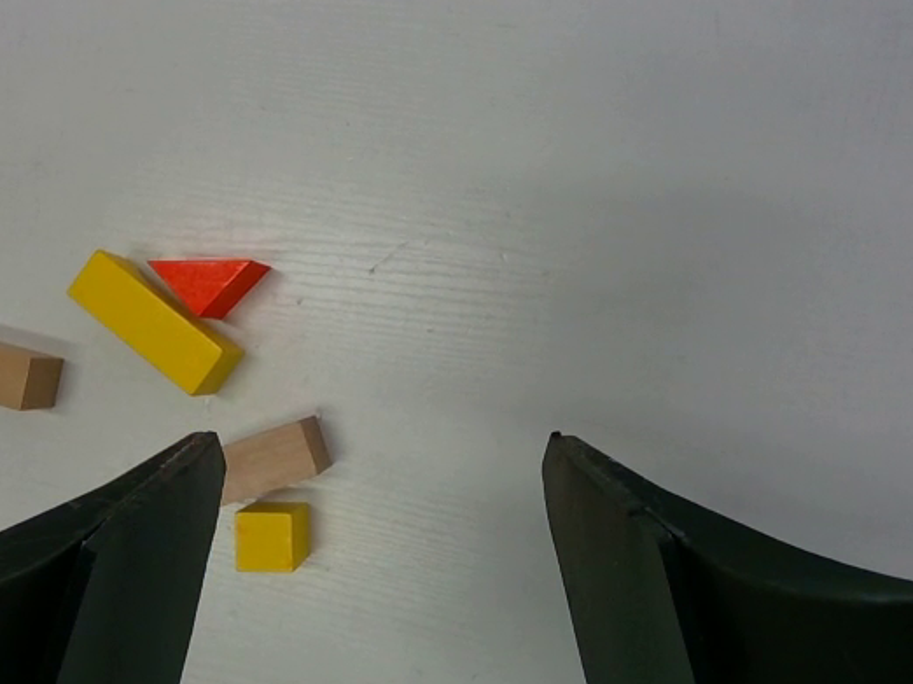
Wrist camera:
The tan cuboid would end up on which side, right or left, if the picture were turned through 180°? Right.
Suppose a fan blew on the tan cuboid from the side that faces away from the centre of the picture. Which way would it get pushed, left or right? Right.
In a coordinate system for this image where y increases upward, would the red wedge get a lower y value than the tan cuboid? No.
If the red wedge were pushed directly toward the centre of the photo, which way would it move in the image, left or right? Right.
